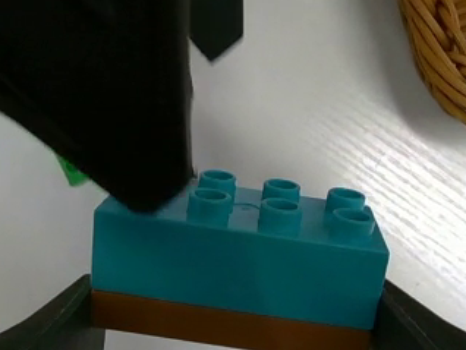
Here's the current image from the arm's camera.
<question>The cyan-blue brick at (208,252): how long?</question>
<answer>62 mm</answer>
